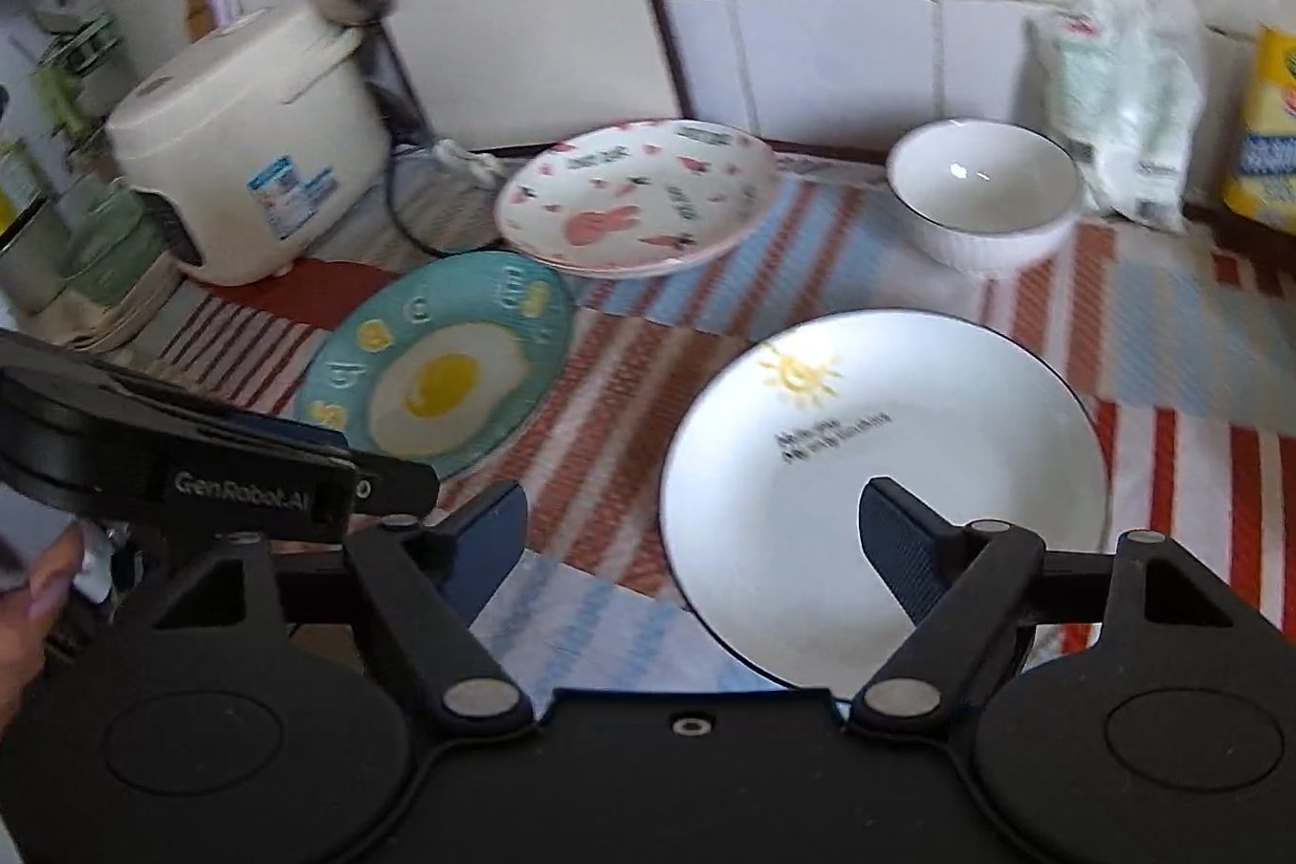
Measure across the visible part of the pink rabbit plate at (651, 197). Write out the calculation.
Physical size ~ 19.5 cm
Edge pixels: (496, 220), (779, 179)
Size in the image = sqrt((779 - 496)**2 + (220 - 179)**2) = 286 px
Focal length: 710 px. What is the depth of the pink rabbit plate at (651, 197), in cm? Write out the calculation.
Distance = focal length * physical size / size in the image = 710 * 19.5 / 286 = 48.4 cm
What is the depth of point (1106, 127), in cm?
37.4
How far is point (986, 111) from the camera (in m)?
0.456
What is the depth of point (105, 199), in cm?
58.8
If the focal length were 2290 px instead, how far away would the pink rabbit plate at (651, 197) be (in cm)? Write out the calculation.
Distance = focal length * physical size / size in the image = 2290 * 19.5 / 286 = 156.1 cm
